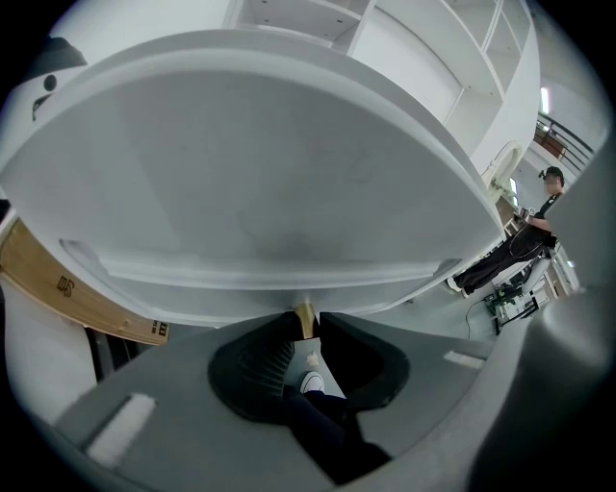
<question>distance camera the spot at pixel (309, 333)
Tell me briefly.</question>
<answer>The camera is 9.5cm from the spot at pixel (309, 333).</answer>
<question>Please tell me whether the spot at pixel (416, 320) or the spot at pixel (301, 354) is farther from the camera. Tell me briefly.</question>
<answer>Farther: the spot at pixel (416, 320)</answer>
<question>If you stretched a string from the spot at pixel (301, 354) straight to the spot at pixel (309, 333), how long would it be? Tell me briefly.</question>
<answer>Close to 60.0cm.</answer>
